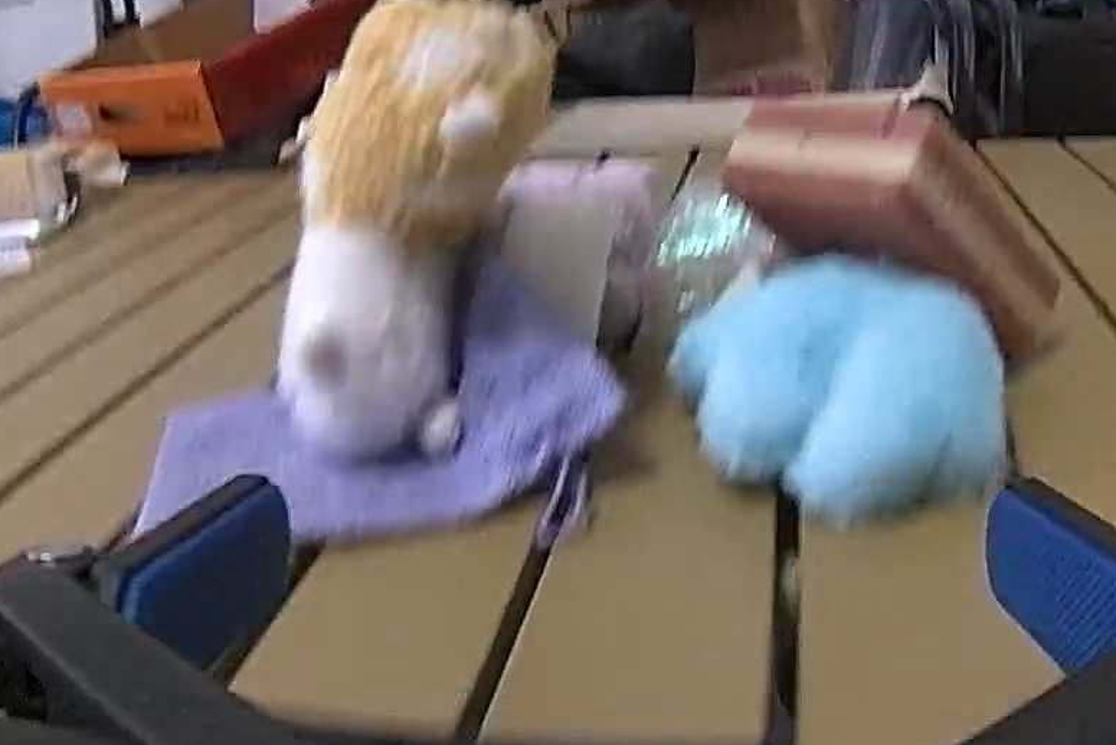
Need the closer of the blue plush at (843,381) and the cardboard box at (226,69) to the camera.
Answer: blue plush
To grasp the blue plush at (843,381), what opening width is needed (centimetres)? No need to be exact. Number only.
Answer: 8
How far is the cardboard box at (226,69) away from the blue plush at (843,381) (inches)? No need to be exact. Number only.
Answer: 26
